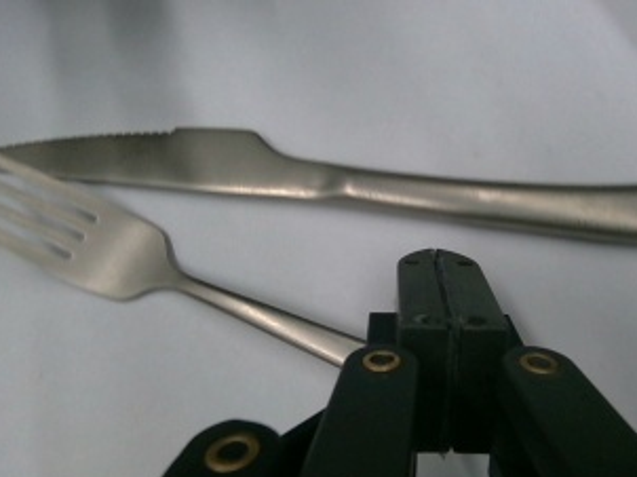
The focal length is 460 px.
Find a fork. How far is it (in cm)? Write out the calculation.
Location: (91, 243)
Edge pixels: (124, 300), (156, 227)
Size in pixels = √((156 - 124)² + (300 - 227)²) = 80 px
True size ≈ 2.1 cm
Distance from the camera = focal length × true size / size in pixels = 460 × 2.1 / 80 = 12.1 cm
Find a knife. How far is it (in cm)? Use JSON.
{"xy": [218, 161], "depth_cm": 12.9}
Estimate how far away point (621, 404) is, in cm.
10.0
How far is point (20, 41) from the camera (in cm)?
15.6
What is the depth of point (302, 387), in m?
0.107
